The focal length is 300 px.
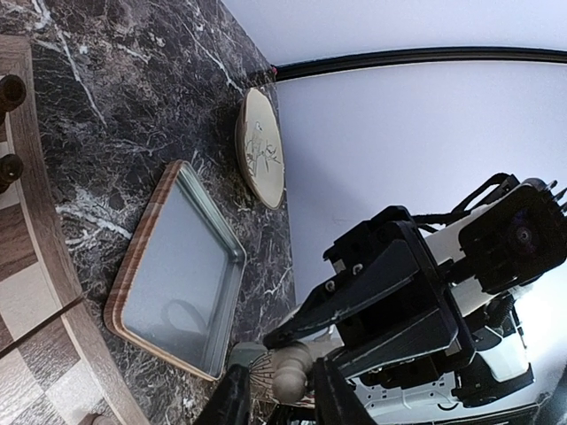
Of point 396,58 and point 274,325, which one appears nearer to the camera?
point 274,325

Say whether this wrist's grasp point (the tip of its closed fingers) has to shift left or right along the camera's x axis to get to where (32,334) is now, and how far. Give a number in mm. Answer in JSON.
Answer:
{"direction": "left", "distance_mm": 117}

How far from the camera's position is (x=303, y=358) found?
0.102 m

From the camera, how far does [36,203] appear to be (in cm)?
11.7

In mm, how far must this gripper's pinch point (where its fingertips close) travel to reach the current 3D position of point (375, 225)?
98

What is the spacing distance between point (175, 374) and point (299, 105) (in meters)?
0.689

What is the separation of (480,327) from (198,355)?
26.8cm

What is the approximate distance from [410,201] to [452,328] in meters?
0.613

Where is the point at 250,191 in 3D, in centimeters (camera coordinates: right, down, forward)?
(-4.0, -3.4, 47.4)

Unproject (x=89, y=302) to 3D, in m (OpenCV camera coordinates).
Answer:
(-0.122, 0.059, 0.169)

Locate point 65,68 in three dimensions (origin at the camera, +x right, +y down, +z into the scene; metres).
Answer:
(-0.142, -0.097, 0.154)

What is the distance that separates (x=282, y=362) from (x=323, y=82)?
766 millimetres

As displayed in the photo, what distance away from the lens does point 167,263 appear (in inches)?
10.19

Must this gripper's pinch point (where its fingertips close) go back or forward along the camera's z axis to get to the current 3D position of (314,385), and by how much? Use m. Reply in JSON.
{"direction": "back", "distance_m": 0.017}

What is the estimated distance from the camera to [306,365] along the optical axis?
10.0 cm

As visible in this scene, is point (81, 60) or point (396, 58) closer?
point (81, 60)

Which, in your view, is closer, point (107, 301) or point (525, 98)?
point (107, 301)

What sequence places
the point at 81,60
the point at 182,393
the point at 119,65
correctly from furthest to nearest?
the point at 182,393, the point at 119,65, the point at 81,60

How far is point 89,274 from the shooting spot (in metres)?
0.173

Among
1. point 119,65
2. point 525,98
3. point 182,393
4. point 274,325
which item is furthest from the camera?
point 525,98

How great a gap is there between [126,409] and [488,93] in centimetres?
91.4

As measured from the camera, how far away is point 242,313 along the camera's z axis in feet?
1.316

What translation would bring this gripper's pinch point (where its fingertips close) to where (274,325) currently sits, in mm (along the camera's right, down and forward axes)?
(-5, 146, 427)

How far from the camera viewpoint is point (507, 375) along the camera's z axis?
0.290 meters

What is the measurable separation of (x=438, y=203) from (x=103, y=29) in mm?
723

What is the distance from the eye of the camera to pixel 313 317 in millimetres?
110

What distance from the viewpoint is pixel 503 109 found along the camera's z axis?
0.605 metres
